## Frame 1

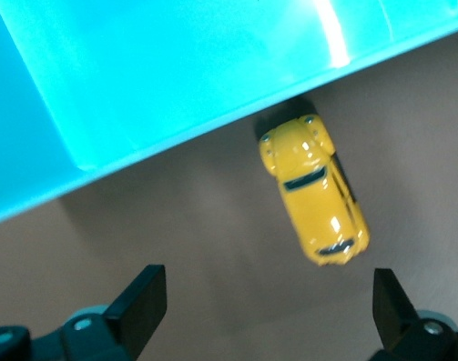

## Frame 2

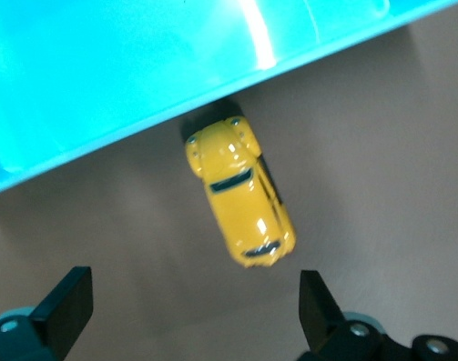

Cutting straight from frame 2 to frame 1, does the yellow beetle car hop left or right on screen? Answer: right
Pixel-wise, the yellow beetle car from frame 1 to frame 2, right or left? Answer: left
